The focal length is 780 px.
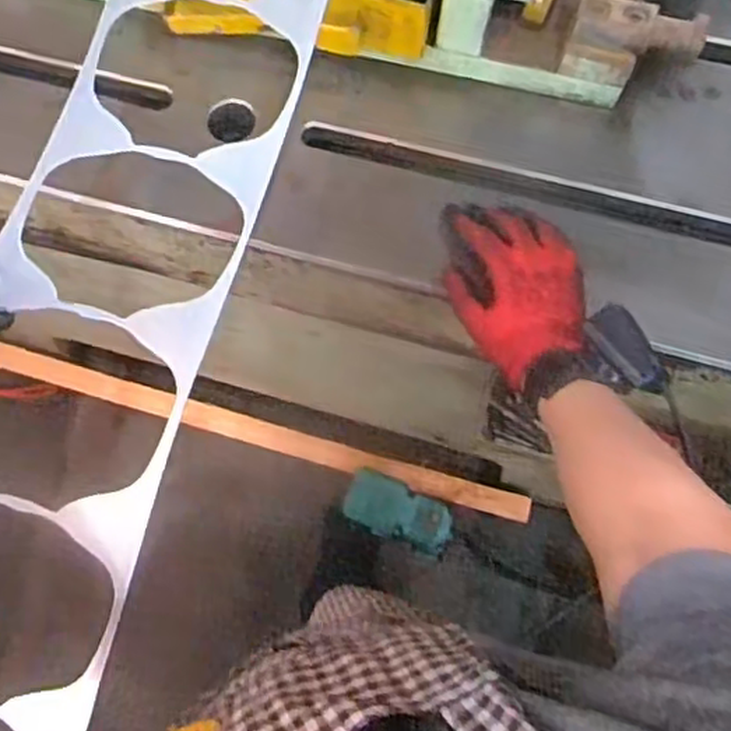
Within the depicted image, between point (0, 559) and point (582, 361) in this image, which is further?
point (582, 361)

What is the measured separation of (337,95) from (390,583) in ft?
3.077

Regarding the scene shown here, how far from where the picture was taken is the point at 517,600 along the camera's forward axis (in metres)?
1.431

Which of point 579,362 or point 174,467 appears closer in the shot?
point 579,362

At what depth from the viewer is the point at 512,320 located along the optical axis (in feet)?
2.072

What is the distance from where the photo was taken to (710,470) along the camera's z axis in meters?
0.952

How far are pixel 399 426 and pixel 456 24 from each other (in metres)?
0.813

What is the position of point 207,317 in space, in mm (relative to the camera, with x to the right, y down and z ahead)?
(-97, -29, 473)

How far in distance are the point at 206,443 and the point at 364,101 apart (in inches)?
32.64

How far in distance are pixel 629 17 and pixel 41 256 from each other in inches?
27.51

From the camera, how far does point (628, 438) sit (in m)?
0.520

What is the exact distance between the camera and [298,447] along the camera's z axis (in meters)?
1.454

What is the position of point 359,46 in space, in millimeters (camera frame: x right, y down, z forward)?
(-5, -268, 662)

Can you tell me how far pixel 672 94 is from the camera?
750 millimetres

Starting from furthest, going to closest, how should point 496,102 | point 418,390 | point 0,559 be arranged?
point 418,390
point 496,102
point 0,559

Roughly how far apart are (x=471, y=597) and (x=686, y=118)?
0.974 meters

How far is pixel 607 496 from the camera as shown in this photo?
0.498m

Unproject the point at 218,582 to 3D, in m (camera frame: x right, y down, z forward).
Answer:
(-0.261, 0.385, 1.364)

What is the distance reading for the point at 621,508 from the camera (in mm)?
487

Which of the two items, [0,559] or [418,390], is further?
[418,390]

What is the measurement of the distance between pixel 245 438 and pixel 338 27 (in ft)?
3.002

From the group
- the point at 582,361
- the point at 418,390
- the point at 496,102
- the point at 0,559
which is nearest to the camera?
the point at 0,559

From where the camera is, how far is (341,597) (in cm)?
93.5
